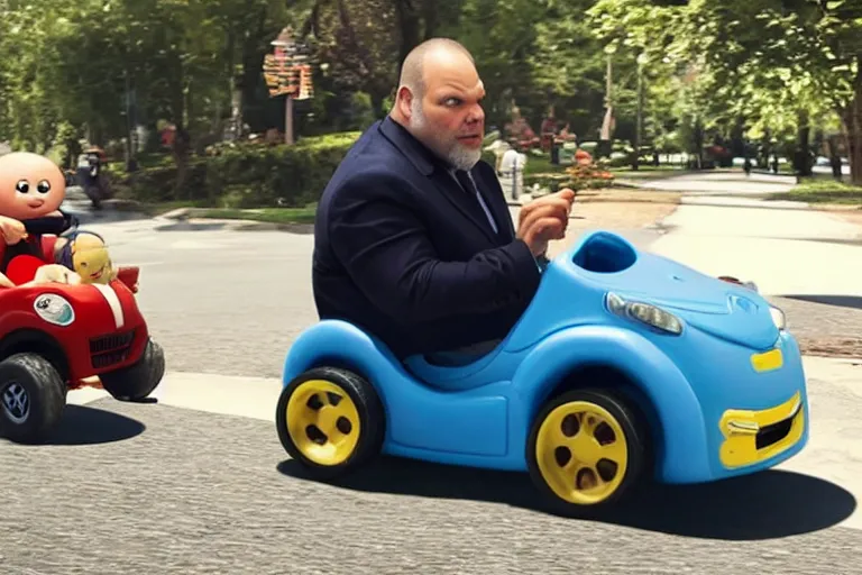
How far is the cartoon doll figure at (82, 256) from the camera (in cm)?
602.7
